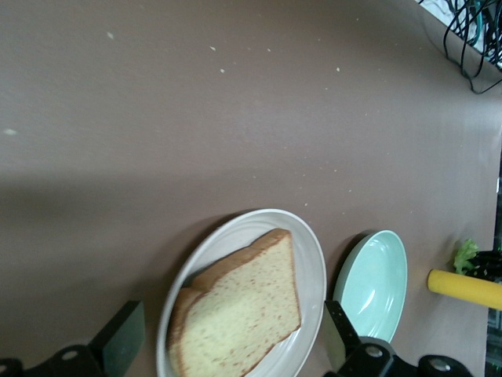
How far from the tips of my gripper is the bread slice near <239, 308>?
11.0 cm.

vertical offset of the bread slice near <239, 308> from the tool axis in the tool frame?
Down by 4.9 cm.

